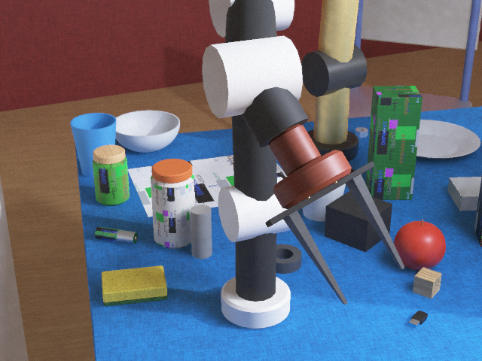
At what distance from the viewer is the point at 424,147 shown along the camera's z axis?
1698mm

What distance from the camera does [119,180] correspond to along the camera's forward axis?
1453mm

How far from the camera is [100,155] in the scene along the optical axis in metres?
1.44

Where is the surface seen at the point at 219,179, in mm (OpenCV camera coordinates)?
(-42, -2, 1574)

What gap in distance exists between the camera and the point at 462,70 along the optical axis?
14.496 ft

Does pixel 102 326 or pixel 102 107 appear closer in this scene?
pixel 102 326

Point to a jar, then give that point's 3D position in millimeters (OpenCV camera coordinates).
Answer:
(111, 175), at (-234, -9, 1442)

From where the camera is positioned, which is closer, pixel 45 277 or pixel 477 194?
pixel 477 194

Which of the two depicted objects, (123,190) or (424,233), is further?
(123,190)

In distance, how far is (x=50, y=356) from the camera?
7.252 feet

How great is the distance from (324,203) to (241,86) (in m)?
0.62

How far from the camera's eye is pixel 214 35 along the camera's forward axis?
4.17m

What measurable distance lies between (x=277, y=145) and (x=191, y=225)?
0.49m

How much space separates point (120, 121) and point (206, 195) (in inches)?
13.13

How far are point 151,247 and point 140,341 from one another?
0.25 m

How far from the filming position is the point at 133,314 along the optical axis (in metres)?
1.17

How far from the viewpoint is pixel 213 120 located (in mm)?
3766

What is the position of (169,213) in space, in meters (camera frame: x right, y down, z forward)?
(-0.116, 0.053, 1.302)

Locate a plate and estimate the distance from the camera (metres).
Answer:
(445, 140), 1.734 metres
